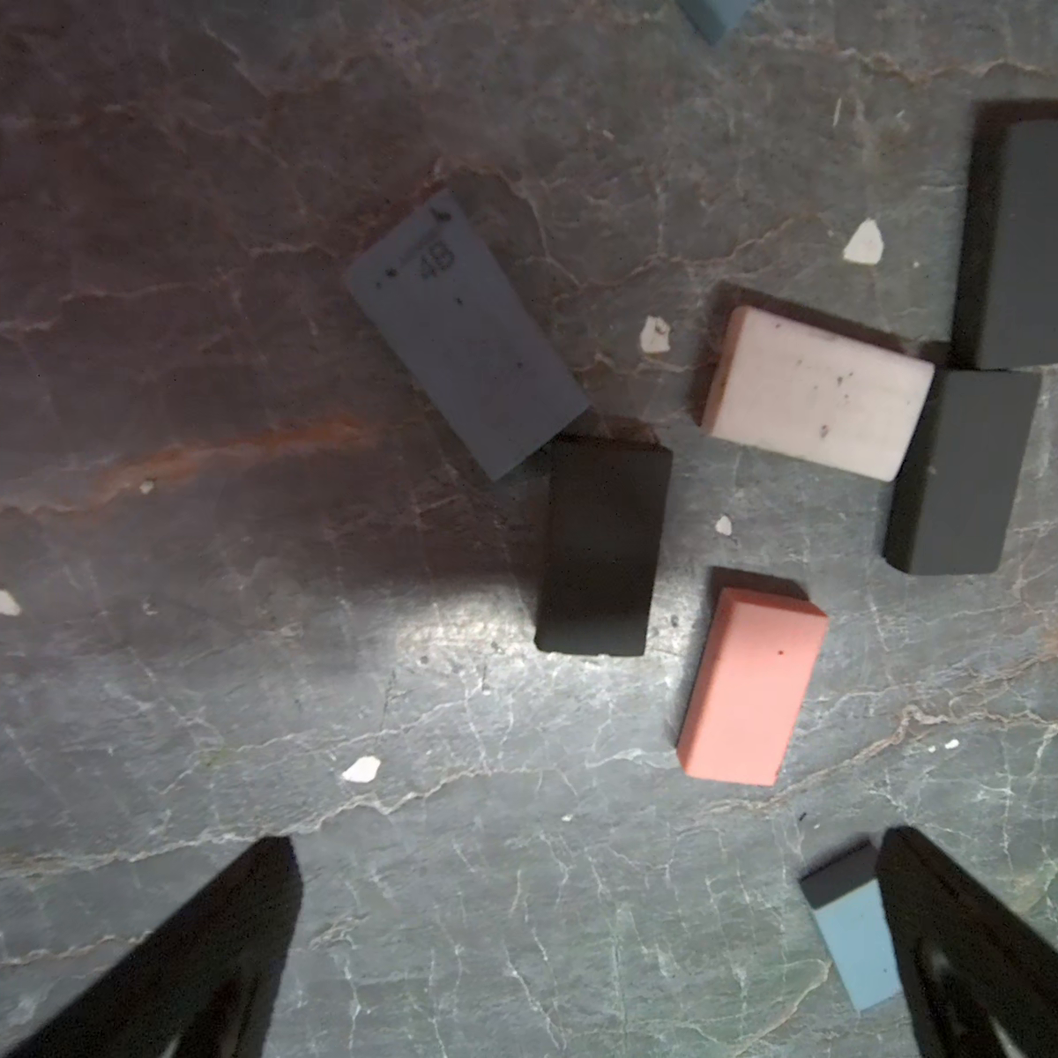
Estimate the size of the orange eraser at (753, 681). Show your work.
True size: about 4.6 cm
Opposite edges: (725, 780), (778, 596)
Apparent size = sqrt((778 - 725)^2 + (780 - 596)^2) = 191 px
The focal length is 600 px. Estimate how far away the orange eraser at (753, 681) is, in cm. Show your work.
Depth = focal length * true size / apparent size = 600 * 4.6 / 191 = 14.5 cm
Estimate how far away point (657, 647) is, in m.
0.15
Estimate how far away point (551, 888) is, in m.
0.16
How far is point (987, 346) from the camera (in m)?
0.13
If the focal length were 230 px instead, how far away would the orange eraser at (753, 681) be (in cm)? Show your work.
Depth = focal length * true size / apparent size = 230 * 4.6 / 191 = 5.5 cm
